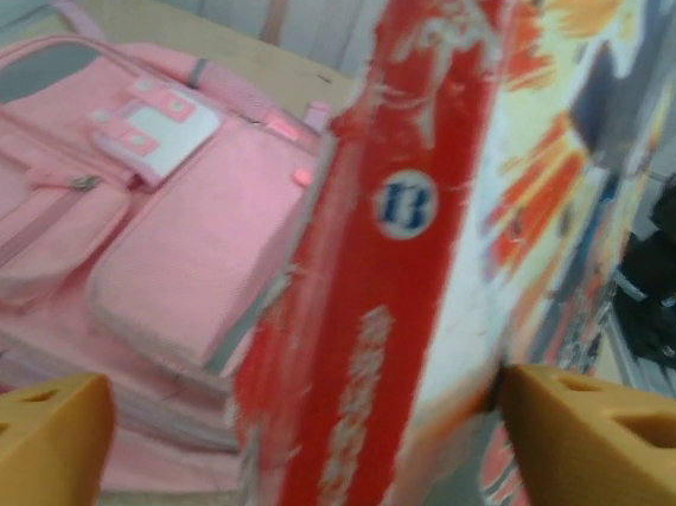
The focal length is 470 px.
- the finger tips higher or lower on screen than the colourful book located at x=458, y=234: lower
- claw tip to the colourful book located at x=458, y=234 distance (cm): 4.7
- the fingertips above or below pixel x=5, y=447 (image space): above
